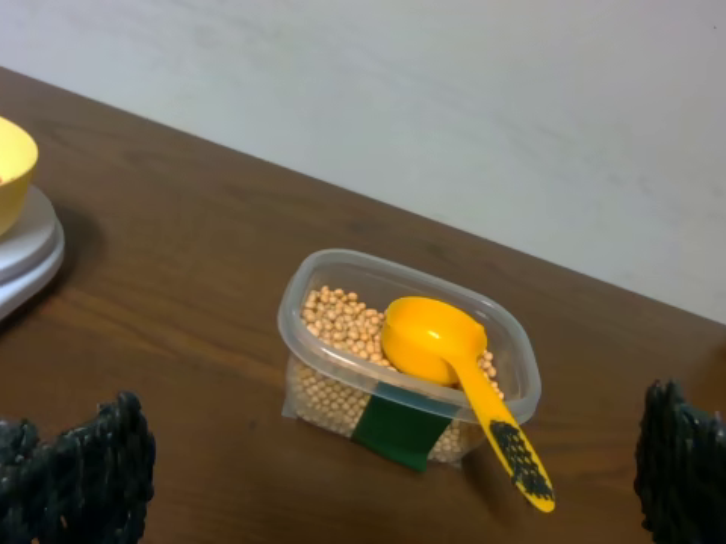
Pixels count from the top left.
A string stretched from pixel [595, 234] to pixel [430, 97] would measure twenty-eight centimetres.
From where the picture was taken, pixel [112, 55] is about fifty-six centimetres away.
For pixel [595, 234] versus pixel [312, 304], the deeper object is pixel [595, 234].
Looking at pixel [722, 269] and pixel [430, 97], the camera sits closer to pixel [430, 97].
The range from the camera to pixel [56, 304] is thirty-two centimetres.
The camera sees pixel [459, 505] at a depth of twenty-eight centimetres.
